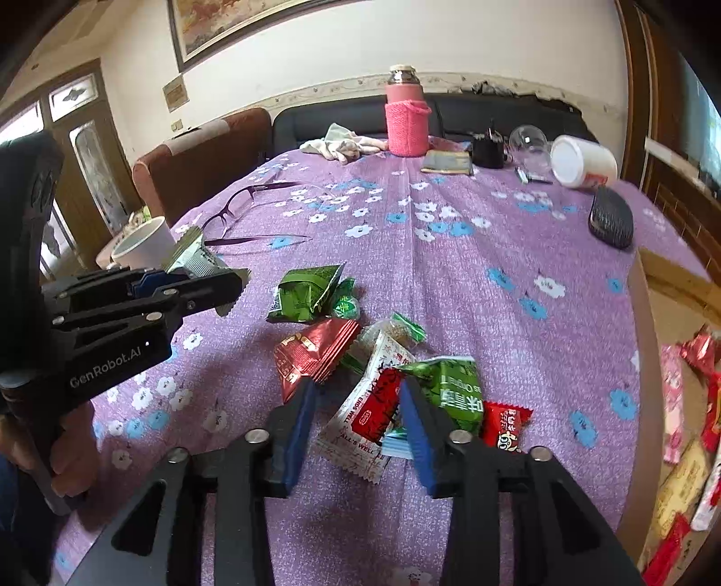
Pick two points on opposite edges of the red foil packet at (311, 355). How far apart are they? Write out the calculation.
True span: about 4.8 cm
Edge pixels: (279, 374), (360, 329)
Apparent span = sqrt((360 - 279)^2 + (374 - 329)^2) = 93 px
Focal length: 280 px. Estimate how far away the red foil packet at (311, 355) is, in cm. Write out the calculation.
Distance from the camera = focal length * true span / apparent span = 280 * 4.8 / 93 = 14.5 cm
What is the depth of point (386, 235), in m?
0.26
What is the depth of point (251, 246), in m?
0.30
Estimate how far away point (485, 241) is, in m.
0.23
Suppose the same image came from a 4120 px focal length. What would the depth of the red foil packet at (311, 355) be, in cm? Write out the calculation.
Distance from the camera = focal length * true span / apparent span = 4120 * 4.8 / 93 = 212.6 cm
